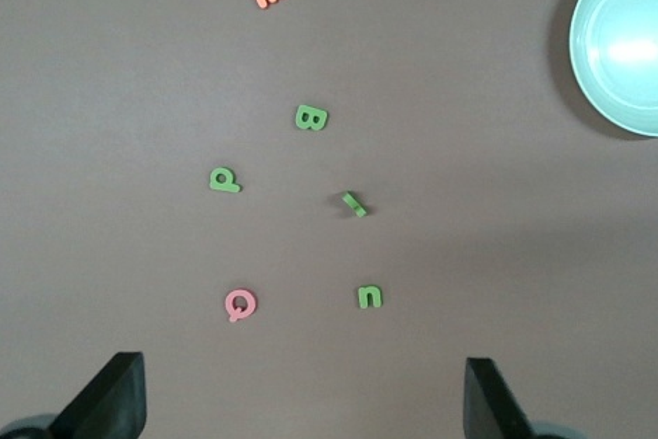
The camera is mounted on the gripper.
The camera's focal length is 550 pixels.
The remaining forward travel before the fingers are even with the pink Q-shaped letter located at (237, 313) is 42 centimetres.
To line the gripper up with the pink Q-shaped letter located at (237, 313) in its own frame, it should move 10 centimetres left and 12 centimetres down.
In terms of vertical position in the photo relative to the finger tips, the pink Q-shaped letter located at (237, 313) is further up.
